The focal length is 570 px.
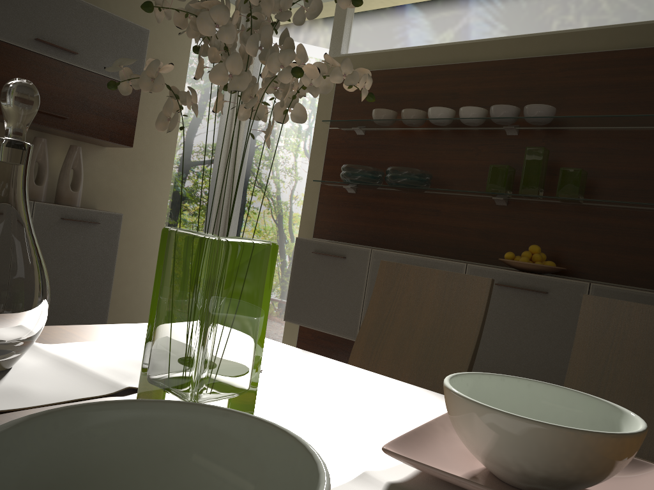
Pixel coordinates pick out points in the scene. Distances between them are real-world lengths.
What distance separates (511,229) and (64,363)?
9.05ft

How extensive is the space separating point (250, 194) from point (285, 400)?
4004 millimetres

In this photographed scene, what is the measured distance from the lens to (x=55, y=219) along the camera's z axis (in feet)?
11.2

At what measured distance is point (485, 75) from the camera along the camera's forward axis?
11.1ft

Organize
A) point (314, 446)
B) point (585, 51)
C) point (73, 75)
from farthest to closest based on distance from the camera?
1. point (73, 75)
2. point (585, 51)
3. point (314, 446)

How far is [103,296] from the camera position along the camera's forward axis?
3.71 metres

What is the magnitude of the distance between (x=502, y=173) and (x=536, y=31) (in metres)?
1.00

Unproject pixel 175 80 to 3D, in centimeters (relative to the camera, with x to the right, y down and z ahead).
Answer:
(-115, -126, 432)

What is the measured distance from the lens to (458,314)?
152 centimetres

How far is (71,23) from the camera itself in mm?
3333

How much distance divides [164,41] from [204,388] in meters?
4.05

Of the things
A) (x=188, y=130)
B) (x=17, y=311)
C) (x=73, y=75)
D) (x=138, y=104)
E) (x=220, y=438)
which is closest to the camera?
(x=220, y=438)

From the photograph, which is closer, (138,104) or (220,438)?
(220,438)

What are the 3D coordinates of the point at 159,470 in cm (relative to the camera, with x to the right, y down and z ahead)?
(-14, 18, 46)

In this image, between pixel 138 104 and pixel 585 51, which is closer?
pixel 585 51

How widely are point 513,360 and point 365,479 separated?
2.37 meters

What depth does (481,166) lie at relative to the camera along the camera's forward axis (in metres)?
3.37

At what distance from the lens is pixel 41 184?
3.43m

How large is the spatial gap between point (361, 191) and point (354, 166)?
354 mm

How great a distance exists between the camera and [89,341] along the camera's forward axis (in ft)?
3.62

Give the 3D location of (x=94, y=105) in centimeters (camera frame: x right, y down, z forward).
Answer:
(-144, -86, 350)

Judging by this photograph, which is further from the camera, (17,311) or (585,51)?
(585,51)

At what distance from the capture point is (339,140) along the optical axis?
405 cm
